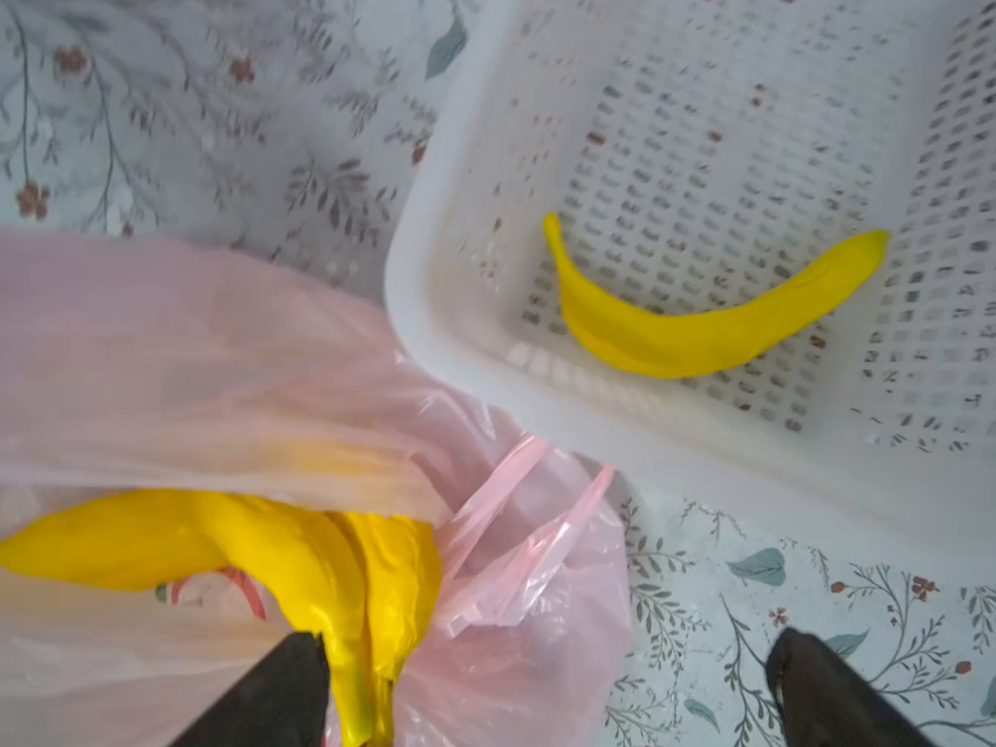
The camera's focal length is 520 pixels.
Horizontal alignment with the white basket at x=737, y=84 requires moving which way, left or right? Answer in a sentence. Aligning the TCP with the white basket at x=737, y=84 requires a shift to the right.
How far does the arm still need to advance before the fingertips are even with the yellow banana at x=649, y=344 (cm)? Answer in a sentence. The along-axis distance from the fingertips to the yellow banana at x=649, y=344 works out to 19.4 cm.
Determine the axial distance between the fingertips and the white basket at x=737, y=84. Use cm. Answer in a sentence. The axial distance from the jaws to the white basket at x=737, y=84 is 29.4 cm.
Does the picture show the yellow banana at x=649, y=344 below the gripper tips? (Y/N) N.
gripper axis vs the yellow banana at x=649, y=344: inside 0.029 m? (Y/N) N.
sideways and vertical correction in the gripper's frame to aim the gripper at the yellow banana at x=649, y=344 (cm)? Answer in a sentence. The in-plane displacement from the gripper axis to the yellow banana at x=649, y=344 amounts to 5.0 cm to the right and 2.6 cm down.
